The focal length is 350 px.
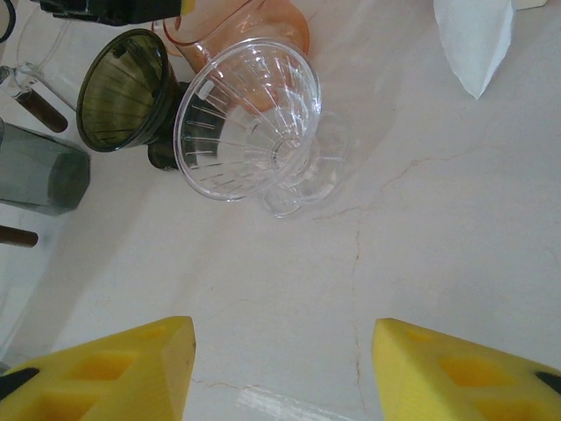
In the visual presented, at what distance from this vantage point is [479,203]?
8.41 inches

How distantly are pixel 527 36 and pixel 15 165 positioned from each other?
449mm

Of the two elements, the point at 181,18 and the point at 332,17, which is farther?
the point at 332,17

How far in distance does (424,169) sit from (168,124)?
20.0cm

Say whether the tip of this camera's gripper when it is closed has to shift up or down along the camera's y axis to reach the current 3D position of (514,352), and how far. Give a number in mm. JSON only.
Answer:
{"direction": "down", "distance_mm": 46}

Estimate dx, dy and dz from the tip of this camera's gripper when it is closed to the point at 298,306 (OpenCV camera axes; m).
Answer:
(0.013, 0.038, 0.162)

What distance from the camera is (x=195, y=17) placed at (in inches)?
10.08

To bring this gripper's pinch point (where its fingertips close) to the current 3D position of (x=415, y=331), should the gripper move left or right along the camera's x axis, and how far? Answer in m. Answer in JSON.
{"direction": "right", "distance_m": 0.031}

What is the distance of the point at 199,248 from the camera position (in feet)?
1.017

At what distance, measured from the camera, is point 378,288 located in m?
0.232

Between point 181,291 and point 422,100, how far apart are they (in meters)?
0.252

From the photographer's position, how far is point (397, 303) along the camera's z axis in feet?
0.737

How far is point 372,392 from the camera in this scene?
221mm

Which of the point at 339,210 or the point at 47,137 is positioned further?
the point at 47,137

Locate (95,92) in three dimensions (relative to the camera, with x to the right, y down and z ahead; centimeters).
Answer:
(-16.4, -10.6, 30.6)

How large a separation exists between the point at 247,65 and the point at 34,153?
27.2cm

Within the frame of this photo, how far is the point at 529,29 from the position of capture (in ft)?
0.720

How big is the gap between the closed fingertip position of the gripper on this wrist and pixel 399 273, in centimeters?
15.6

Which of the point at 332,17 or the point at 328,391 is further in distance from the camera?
the point at 332,17

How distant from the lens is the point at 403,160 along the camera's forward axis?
241 millimetres

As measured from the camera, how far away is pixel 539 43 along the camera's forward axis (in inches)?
8.47

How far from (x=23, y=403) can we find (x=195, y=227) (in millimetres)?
265

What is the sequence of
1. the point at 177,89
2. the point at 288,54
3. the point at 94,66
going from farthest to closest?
1. the point at 94,66
2. the point at 177,89
3. the point at 288,54

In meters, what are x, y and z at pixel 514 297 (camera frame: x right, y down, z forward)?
(0.136, 0.050, 0.197)

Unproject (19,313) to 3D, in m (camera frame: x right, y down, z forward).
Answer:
(-0.320, 0.127, 0.421)

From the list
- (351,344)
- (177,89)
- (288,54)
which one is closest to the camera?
(288,54)

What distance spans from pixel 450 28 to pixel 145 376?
22.5cm
